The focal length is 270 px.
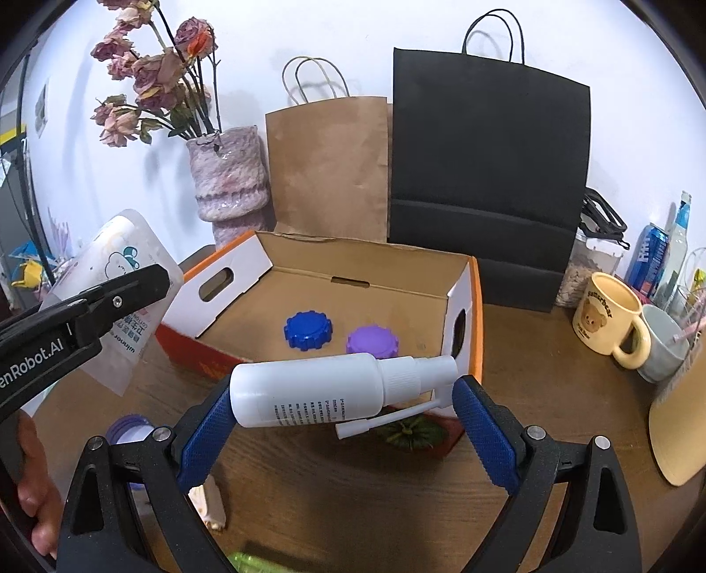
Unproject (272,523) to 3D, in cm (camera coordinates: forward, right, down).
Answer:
(13.8, -5.5, 16.1)

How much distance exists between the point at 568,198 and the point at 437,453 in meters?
0.314

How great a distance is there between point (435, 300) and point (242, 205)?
1.045ft

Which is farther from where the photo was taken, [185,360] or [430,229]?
[430,229]

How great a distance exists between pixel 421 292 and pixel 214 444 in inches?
12.61

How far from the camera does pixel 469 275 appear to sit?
10.98 inches

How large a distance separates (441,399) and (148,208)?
826 mm

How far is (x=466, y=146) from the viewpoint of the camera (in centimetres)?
24.9

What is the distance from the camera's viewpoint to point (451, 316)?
0.291 metres

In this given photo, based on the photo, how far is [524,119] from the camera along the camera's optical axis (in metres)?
0.204

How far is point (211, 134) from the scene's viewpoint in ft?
0.998

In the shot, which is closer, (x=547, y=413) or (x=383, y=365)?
(x=383, y=365)

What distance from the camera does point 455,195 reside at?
285 millimetres

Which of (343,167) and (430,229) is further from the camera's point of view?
(343,167)

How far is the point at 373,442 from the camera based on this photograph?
196 millimetres

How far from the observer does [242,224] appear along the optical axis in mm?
415

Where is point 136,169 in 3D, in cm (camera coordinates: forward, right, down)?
(51.5, -59.5, -36.4)
